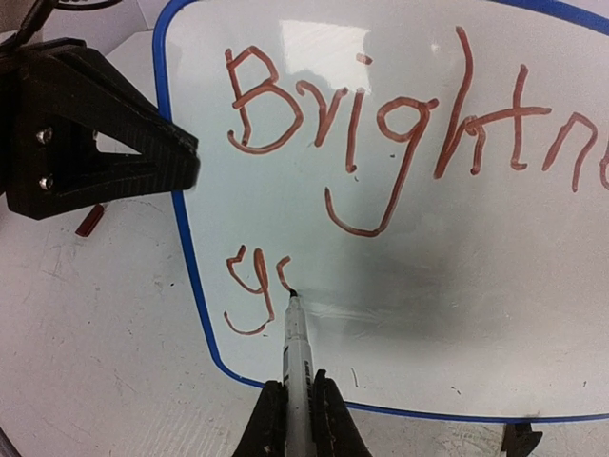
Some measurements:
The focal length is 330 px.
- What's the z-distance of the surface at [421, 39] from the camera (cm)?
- ~8.2 centimetres
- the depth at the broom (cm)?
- The camera can't see the broom from here.
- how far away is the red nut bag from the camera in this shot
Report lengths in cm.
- No red nut bag in view, so I can't say.
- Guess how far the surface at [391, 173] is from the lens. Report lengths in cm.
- ~10.6 centimetres
